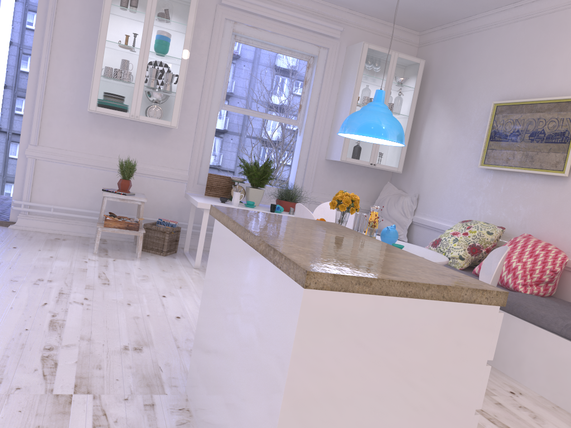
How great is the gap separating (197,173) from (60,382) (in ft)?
11.3

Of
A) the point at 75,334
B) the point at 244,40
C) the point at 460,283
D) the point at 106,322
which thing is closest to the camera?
the point at 460,283

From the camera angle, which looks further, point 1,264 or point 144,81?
point 144,81

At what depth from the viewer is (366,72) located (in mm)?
5415

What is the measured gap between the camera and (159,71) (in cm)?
468

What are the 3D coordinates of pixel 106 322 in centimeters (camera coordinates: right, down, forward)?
(-104, 63, 286)

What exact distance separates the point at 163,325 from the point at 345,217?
1.64m

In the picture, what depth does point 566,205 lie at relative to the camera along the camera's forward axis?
385 centimetres

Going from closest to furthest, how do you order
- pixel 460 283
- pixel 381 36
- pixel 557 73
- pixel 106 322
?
pixel 460 283, pixel 106 322, pixel 557 73, pixel 381 36

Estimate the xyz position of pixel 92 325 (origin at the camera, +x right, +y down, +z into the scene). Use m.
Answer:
(-1.08, 0.63, 2.78)

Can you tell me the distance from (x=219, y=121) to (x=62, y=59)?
4.07 metres

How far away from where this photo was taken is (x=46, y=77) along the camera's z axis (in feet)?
15.4

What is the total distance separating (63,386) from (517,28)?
4.66 m

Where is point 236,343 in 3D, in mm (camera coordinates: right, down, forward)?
(-163, 431, 1651)

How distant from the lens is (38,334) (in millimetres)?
2544

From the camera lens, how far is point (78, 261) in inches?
160

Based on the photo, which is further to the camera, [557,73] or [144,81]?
[144,81]

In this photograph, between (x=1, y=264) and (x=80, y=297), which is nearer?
(x=80, y=297)

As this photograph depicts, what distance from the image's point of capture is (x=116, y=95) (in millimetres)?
4582

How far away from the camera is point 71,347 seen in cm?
246

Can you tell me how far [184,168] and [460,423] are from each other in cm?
430

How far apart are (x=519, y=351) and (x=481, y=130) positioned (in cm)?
240

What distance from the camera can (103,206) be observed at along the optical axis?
179 inches
